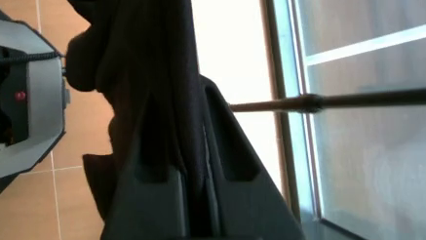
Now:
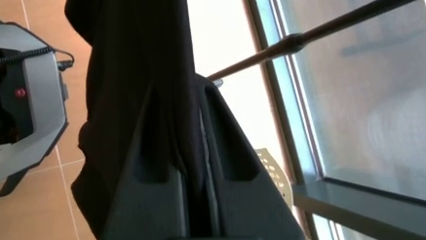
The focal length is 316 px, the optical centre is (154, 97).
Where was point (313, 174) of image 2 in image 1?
[311, 213]
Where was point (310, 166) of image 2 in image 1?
[309, 204]
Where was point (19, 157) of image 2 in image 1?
[11, 161]
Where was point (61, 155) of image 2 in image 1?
[55, 161]
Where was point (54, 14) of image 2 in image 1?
[67, 15]
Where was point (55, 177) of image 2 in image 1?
[46, 181]
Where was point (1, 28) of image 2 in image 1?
[10, 26]
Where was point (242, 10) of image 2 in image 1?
[261, 33]
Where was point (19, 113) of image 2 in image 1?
[17, 116]
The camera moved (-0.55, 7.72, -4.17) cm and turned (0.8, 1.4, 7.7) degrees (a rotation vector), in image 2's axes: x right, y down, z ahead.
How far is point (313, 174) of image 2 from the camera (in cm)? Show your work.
In image 1: (311, 213)
Lens distortion: small
Without the rotation = (311, 213) rotated by (-0.8, -1.4, -7.7) degrees = (316, 195)
Shift in y = 195 - 174 = 21 px
Pixels from centre = 195 - 97 = 98 px
Depth = (focal length * move down - pixels from centre * move ahead) / shift = (316 * 7.72 - 98 * (-4.17)) / 21 = (2439.52 - (-408.66)) / 21 = 2848.18 / 21 = 135.6 cm
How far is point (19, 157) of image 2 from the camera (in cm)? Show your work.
In image 1: (11, 161)
Lens distortion: small
Without the rotation = (11, 161) rotated by (-0.8, -1.4, -7.7) degrees = (11, 186)
Shift in y = 186 - 157 = 29 px
Pixels from centre = 186 - 97 = 89 px
Depth = (focal length * move down - pixels from centre * move ahead) / shift = (316 * 7.72 - 89 * (-4.17)) / 29 = (2439.52 - (-371.13)) / 29 = 2810.65 / 29 = 96.9 cm
